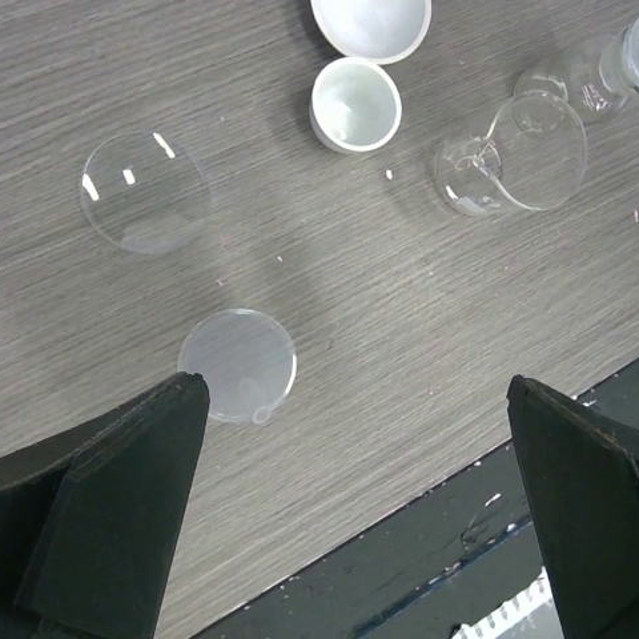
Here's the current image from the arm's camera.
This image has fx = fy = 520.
(1) Is the statement 'the small flask located at x=605, y=69 is to the left of the gripper, as the camera sees it' true or false?
Solution: false
(2) Would shifting the gripper slightly leftward, as seen by the camera, bring it nearer to the small flask located at x=605, y=69?
Solution: no
